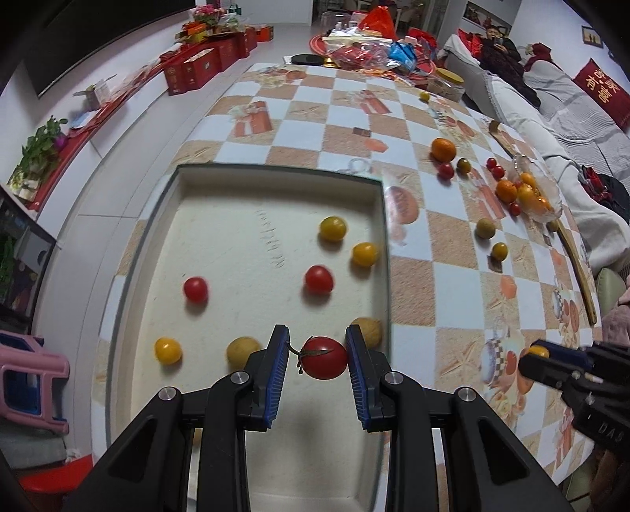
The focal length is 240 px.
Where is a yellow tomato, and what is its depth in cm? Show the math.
Position in the image: (364, 253)
Edge pixels: (365, 242), (365, 266)
Apparent size = 266 - 242 = 24 px
Physical size: about 2.1 cm
Distance = focal length * physical size / apparent size = 240 * 2.1 / 24 = 21.0 cm
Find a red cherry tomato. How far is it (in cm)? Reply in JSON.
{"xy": [329, 365], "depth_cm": 11.1}
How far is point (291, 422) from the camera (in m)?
0.157
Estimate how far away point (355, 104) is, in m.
0.337
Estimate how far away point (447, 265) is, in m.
0.227
